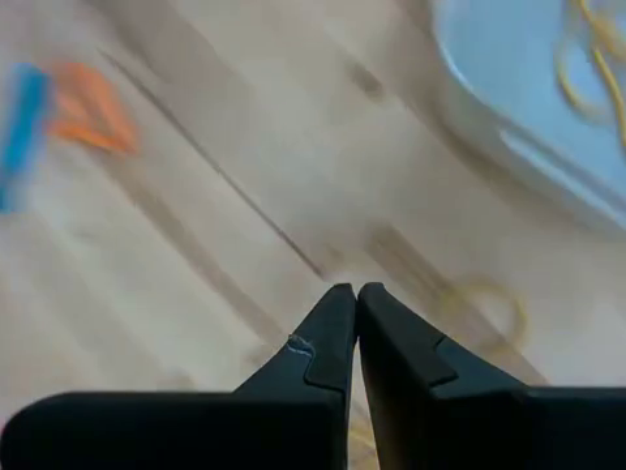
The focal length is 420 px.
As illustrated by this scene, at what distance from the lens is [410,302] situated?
205 mm

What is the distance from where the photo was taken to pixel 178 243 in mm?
225

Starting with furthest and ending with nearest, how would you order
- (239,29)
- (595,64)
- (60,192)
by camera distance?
(60,192)
(239,29)
(595,64)

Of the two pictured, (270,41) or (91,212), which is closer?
(270,41)

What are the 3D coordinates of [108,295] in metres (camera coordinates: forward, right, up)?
(0.233, -0.111, -0.033)

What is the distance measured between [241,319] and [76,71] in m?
0.16

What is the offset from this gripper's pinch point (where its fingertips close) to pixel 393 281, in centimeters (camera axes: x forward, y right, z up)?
(9.7, 2.6, -0.5)

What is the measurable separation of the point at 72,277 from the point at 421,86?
21.0cm

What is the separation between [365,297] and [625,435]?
61 millimetres

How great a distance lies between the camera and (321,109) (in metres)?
0.21

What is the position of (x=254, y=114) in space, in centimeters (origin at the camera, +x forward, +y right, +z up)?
(21.5, -2.9, 6.1)

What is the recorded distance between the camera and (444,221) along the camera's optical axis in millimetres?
201

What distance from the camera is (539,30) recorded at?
0.617 feet

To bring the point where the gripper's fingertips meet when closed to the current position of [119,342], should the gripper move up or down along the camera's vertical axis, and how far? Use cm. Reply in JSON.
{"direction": "down", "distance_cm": 4.1}

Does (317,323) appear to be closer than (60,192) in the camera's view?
Yes

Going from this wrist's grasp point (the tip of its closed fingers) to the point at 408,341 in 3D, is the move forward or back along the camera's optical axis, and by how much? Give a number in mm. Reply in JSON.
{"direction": "back", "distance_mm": 35}

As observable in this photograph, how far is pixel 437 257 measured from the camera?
0.20 meters

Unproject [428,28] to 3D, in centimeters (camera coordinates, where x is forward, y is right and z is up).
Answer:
(19.9, 5.5, 9.8)

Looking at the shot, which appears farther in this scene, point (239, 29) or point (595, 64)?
point (239, 29)

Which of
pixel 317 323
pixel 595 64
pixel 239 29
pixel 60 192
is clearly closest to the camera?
pixel 317 323

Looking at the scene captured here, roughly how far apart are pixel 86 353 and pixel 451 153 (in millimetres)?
220

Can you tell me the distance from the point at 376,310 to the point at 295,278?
0.424ft

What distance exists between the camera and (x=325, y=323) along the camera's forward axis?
0.08 metres

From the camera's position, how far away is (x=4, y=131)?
0.24m

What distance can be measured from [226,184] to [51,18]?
0.14 metres

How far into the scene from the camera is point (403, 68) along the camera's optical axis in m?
0.20

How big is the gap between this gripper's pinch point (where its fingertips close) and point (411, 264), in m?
0.10
